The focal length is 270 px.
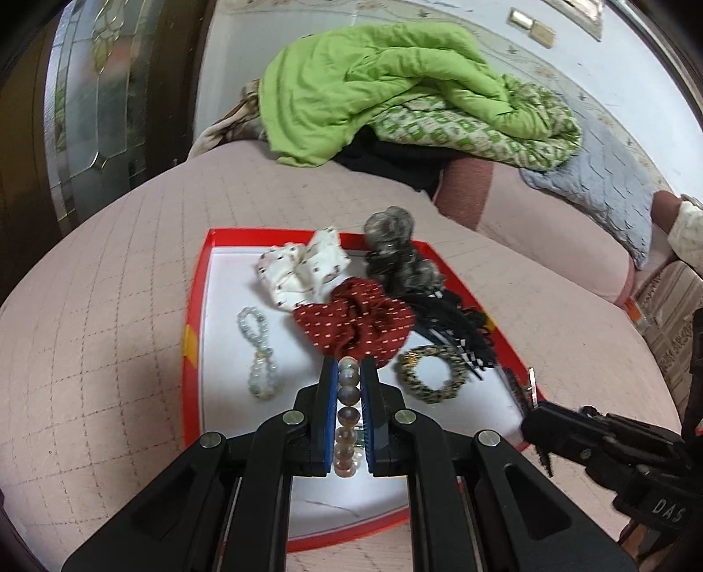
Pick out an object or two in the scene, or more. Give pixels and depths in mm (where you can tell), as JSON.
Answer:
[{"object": "gold chain bracelet", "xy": [433, 372]}, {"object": "red dotted scrunchie", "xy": [356, 321], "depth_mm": 184}, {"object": "pale bead bracelet", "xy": [259, 352]}, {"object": "red tray", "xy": [193, 308], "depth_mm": 173}, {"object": "white scrunchie", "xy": [303, 271], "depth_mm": 203}, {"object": "pearl bracelet", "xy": [347, 414]}]

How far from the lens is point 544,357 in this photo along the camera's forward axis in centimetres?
28.7

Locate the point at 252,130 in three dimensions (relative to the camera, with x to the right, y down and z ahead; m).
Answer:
(-0.238, -0.401, 0.543)

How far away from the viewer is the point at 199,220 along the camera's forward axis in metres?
0.298

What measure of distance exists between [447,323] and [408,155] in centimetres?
47.2

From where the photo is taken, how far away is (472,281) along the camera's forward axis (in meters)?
0.369

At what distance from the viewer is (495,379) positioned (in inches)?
8.89

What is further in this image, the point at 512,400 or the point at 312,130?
the point at 312,130

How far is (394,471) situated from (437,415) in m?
0.135

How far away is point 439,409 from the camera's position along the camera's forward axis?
18.8cm

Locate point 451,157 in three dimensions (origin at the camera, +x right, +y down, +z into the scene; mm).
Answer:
(237, -322, 546)

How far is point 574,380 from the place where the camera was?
0.882ft

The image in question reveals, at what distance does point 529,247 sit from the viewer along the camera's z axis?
1.873 ft

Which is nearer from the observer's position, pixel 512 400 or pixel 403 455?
pixel 403 455

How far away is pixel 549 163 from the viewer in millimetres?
481

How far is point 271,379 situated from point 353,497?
94 millimetres

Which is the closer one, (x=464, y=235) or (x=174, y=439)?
(x=174, y=439)

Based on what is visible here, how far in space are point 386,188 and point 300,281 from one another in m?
0.389
